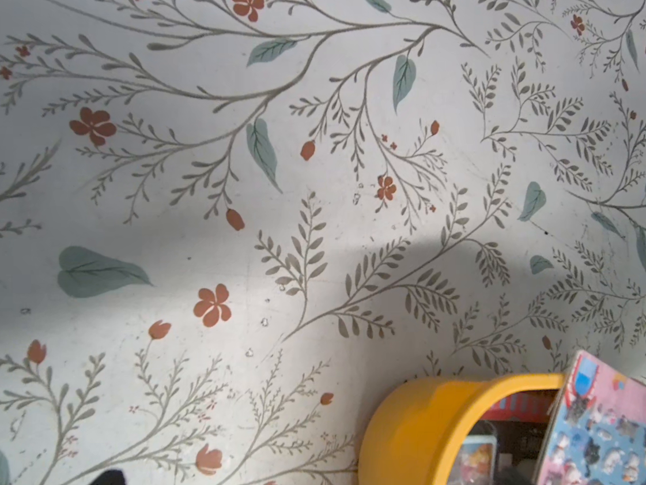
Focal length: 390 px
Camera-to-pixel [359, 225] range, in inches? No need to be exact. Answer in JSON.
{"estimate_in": 8}
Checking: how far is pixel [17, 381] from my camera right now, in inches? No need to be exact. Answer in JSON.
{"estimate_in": 5}
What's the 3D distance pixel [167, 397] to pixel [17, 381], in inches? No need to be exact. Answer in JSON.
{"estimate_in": 2}
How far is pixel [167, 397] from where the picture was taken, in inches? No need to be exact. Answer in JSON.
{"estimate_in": 6}
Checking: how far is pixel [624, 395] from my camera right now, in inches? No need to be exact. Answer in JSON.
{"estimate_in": 7}
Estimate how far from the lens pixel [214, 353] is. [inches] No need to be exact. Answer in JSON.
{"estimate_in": 6}
